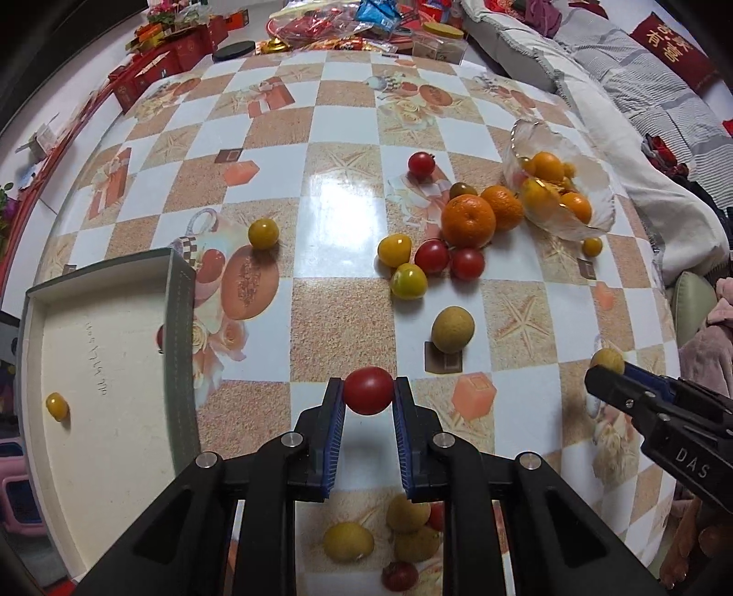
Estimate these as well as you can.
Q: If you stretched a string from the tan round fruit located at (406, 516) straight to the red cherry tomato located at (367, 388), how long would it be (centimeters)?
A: 9
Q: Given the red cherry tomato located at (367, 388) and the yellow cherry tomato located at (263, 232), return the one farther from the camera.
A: yellow cherry tomato
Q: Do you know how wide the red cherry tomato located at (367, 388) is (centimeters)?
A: 2
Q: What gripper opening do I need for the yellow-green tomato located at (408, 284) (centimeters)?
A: 2
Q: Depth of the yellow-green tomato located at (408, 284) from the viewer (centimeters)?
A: 16
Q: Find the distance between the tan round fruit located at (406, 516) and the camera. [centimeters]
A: 12
